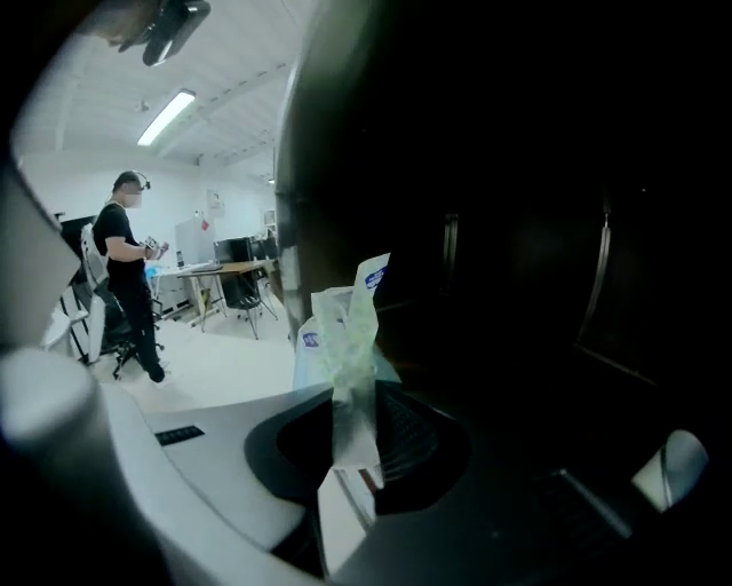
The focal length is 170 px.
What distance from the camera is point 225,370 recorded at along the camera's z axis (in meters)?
1.095

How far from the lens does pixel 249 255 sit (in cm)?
210.1

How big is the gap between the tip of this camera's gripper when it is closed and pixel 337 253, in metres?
0.237

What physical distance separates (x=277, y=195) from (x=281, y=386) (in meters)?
1.207

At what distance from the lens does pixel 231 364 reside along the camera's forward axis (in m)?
1.161

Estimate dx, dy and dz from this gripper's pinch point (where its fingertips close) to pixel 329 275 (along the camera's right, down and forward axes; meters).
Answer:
(-0.058, -0.082, 0.201)

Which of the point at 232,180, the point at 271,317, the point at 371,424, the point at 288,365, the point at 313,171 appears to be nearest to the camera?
the point at 371,424

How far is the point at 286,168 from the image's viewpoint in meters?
0.212

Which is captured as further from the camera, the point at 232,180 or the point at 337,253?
the point at 232,180

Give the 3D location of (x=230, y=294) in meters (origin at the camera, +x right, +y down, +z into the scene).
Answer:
(-1.777, 0.042, 1.926)

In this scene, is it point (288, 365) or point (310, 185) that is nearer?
point (310, 185)

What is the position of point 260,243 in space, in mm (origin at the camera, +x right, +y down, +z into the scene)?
(-1747, -800, 2539)

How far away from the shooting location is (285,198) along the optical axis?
9.08 inches

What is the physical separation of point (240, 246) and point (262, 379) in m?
1.841

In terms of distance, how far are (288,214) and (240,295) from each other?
214.7 cm

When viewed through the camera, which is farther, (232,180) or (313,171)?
(232,180)

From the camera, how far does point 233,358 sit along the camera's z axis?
1224 millimetres

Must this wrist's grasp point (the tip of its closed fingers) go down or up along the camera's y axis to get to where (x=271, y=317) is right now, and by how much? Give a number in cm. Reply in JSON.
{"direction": "down", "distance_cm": 25.7}

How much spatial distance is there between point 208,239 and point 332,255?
314.2 centimetres

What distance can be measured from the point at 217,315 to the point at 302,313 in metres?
2.523

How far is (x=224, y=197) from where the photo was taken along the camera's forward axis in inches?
94.01

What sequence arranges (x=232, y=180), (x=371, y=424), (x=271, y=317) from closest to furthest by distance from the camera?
(x=371, y=424), (x=271, y=317), (x=232, y=180)

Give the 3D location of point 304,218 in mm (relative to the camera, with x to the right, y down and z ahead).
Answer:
(-99, -119, 259)

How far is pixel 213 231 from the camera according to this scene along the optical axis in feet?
7.373

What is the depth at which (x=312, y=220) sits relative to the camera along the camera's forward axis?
267mm

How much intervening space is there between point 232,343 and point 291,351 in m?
0.681
